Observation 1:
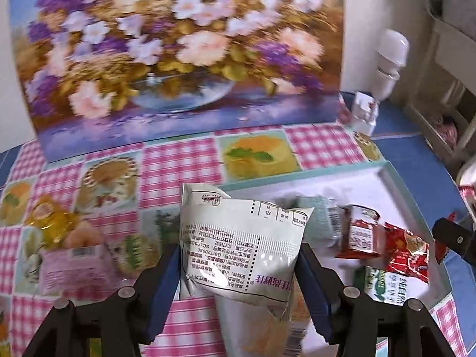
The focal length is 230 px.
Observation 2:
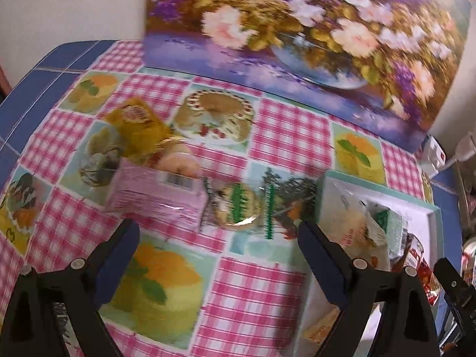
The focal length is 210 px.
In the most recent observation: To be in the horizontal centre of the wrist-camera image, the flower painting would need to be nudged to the left.
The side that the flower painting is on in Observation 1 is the left.
